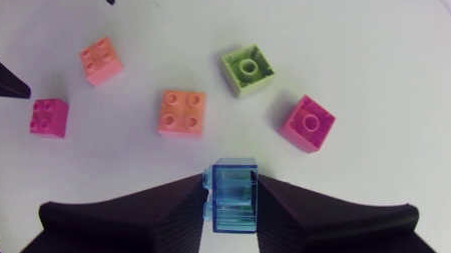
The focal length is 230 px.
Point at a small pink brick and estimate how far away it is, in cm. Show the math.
Position in the image: (305, 129)
Edges: (291, 113), (325, 137)
Span in the image = √((325 − 291)² + (137 − 113)²) = 42 px
Physical span ≈ 3.1 cm
Depth = focal length × physical span ÷ span in the image = 230 × 3.1 ÷ 42 = 17.0 cm
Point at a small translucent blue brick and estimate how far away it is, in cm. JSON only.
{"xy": [232, 174], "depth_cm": 9.9}
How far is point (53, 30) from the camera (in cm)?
18.8
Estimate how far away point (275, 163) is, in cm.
17.2
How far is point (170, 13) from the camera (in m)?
0.202
